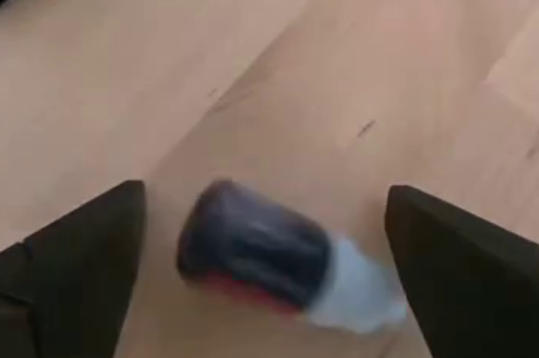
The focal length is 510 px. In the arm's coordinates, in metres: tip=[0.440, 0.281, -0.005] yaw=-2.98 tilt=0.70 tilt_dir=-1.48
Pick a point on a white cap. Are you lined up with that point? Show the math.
White cap: at (357, 291)
Where the gripper would land, going straight down: (277, 200)
Offset right in the picture ≈ 0.014 m
Offset up in the picture ≈ -0.019 m
Picture right, in the arm's axes = (cos(yaw), sin(yaw)) = (cos(-2.98), sin(-2.98)) = (-0.987, -0.161)
Picture up, in the arm's axes = (-sin(yaw), cos(yaw)) = (0.161, -0.987)
Move = offset right · picture right + offset up · picture up = 0.014 · (-0.987, -0.161) + (-0.019) · (0.161, -0.987) = (-0.017, 0.016) m
New position = tip + move = (0.440, 0.281) + (-0.017, 0.016) = (0.423, 0.297) m
Length of the move = √((-0.017)² + 0.016²) = 0.023 m
Lined up (within 0.02 m)? 0.023 ≥ 0.02, so no
